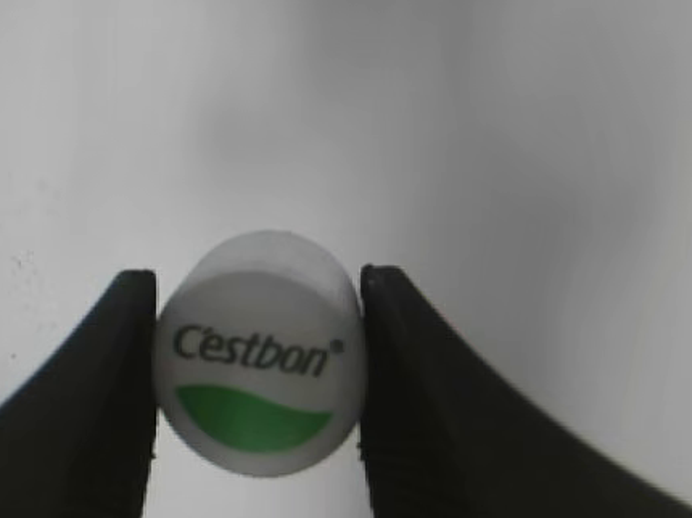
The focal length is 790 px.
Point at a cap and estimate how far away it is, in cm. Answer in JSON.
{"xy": [258, 374], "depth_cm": 11.1}
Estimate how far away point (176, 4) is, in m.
0.202
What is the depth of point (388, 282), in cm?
11.0
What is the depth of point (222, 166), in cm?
20.9
